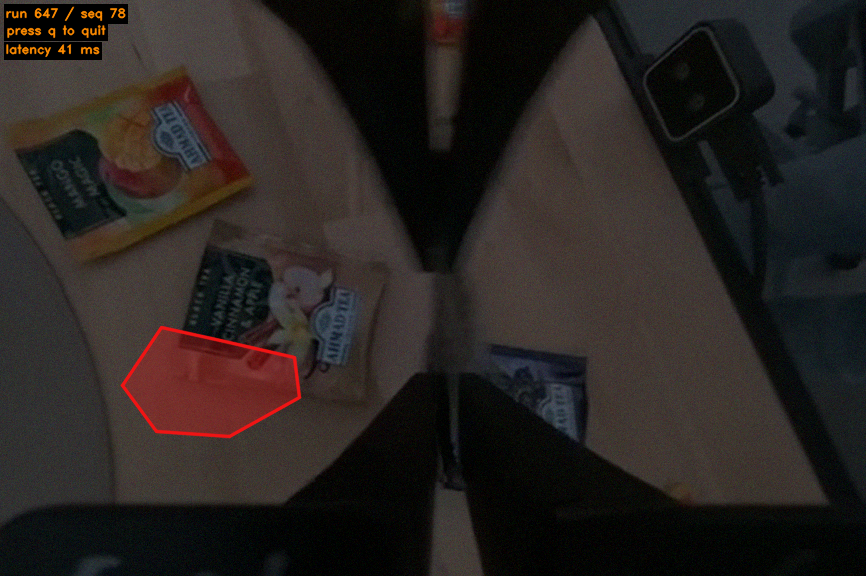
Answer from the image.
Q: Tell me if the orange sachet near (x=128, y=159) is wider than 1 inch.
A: yes
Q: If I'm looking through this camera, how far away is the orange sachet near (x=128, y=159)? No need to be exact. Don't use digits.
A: nine inches
